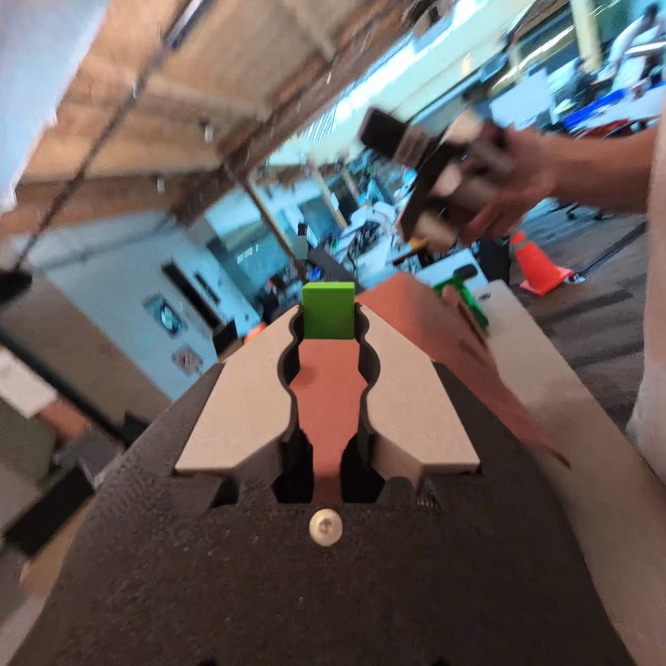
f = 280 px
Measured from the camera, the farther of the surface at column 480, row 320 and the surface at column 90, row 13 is the surface at column 90, row 13.
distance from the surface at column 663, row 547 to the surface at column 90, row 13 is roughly 1.807 metres
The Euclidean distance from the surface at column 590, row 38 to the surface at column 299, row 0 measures 4.278 metres.
